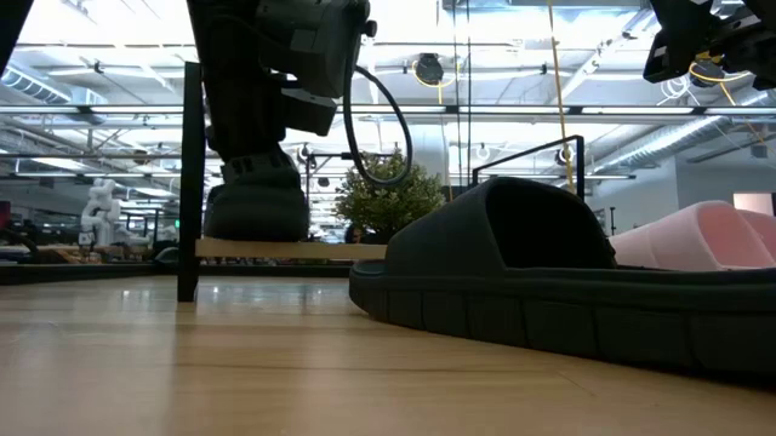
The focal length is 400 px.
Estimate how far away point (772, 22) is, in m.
0.289
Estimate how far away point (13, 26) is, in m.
0.380
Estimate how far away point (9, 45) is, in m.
0.382
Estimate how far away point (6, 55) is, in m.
0.383
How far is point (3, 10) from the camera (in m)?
0.369
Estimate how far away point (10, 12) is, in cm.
37.4
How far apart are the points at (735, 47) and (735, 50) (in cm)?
1.3
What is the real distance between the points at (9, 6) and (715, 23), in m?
0.657
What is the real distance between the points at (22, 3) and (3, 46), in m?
0.046
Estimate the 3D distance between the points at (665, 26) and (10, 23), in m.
0.602
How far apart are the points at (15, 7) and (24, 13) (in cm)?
0.9
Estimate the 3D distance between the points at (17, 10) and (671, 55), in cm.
61.8
